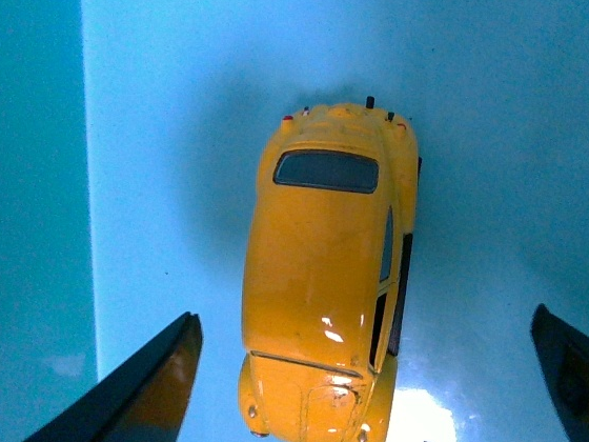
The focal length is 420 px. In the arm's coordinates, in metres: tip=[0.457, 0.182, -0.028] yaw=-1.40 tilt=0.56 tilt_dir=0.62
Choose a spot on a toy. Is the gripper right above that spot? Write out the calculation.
Toy: pixel (327, 285)
Going straight down, the gripper lands at: (358, 315)
Error right in the image ~ -0.006 m
Error up in the image ~ 0.009 m
Image right, in the arm's axes = (cos(yaw), sin(yaw)) = (cos(-1.40), sin(-1.40)) = (0.170, -0.985)
Image up, in the arm's axes = (-sin(yaw), cos(yaw)) = (0.985, 0.170)
Move = error right * image right + error up * image up = -0.006 * (0.170, -0.985) + 0.009 * (0.985, 0.170) = (0.008, 0.007) m
Target = tip + move = (0.457, 0.182) + (0.008, 0.007) = (0.465, 0.189) m
Distance to move = sqrt(0.008**2 + 0.007**2) = 0.011 m
Lined up (within 0.02 m)? 0.011 < 0.02, so yes
